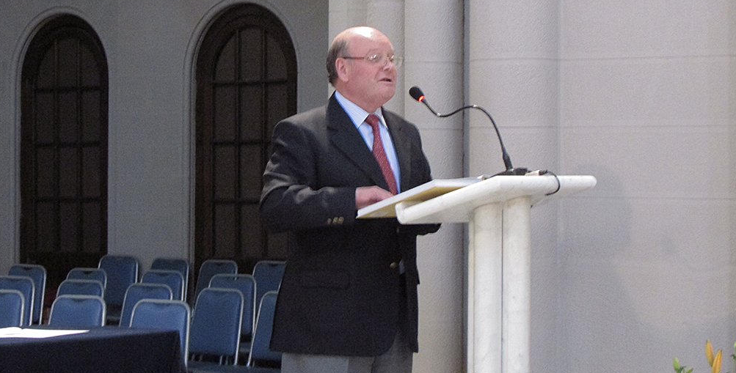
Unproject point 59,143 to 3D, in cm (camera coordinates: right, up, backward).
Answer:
(-308, 43, -1923)

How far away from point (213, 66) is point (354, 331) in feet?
44.4

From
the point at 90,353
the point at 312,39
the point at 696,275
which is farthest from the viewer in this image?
the point at 312,39

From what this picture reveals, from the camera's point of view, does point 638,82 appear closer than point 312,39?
Yes

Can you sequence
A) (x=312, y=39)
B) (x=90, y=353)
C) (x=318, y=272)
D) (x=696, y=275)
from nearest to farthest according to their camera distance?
(x=318, y=272)
(x=90, y=353)
(x=696, y=275)
(x=312, y=39)

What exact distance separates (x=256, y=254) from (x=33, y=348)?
1171cm

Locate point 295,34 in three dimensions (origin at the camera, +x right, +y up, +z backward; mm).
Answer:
(-646, 1351, -17171)

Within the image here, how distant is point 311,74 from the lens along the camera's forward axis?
55.8 feet

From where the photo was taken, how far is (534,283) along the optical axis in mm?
7825

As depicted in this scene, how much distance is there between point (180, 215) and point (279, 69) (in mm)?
1692

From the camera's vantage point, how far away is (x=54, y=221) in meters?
19.3

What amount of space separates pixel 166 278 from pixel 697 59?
6350mm

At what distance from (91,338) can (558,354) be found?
239cm

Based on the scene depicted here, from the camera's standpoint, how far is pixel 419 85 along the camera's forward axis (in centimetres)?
819

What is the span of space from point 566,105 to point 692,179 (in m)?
0.66

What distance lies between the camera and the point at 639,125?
25.3 ft

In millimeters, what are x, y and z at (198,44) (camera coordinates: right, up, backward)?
(-1571, 1319, -17889)

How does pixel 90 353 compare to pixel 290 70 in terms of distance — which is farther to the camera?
pixel 290 70

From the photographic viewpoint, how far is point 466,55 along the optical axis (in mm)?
8383

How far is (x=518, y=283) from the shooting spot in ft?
13.0

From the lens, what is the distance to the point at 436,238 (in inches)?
323

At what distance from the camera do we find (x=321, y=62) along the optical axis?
16921mm

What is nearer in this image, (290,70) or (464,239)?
(464,239)
